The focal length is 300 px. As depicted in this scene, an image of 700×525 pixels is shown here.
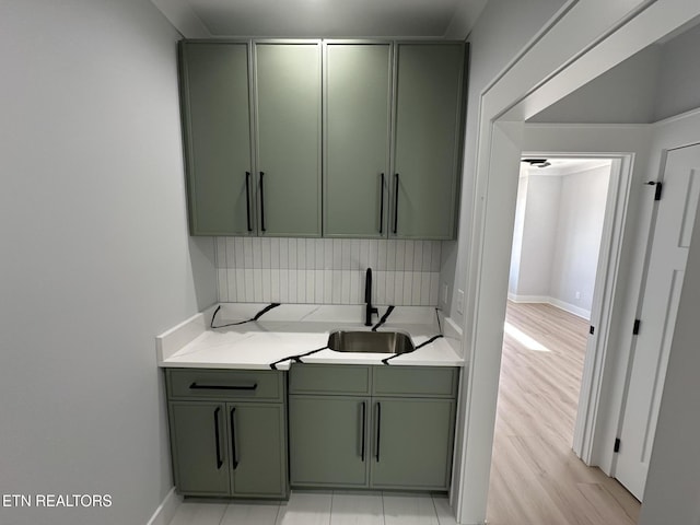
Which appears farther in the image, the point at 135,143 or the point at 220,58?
the point at 220,58

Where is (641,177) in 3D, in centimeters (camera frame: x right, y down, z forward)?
(169, -49, 174)

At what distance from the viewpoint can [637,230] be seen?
177 centimetres

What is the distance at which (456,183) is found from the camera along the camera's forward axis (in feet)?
5.64

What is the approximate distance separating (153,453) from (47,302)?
996 mm

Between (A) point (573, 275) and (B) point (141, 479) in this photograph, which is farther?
(A) point (573, 275)

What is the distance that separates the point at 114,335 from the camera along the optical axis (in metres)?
1.23

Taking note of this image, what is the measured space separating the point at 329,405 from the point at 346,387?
141 millimetres

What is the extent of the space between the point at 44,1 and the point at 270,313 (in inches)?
69.0

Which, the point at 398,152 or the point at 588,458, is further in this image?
the point at 588,458

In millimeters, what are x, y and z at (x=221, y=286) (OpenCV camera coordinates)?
(-935, 171, 2180)

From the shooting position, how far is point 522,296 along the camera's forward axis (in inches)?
247

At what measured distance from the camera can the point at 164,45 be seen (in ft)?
5.00

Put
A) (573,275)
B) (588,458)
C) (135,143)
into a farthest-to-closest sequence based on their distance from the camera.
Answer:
(573,275) → (588,458) → (135,143)

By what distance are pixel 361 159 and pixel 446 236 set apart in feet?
2.21

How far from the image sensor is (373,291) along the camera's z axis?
7.14 feet

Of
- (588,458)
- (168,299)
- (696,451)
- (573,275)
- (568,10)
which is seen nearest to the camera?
(696,451)

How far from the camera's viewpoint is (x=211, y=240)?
2086mm

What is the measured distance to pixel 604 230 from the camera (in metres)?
1.90

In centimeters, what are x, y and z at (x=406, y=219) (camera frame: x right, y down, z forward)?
(33, -25, 177)

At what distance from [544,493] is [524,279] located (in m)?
5.14

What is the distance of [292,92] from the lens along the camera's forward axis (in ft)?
5.46

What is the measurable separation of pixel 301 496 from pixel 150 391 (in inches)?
41.6
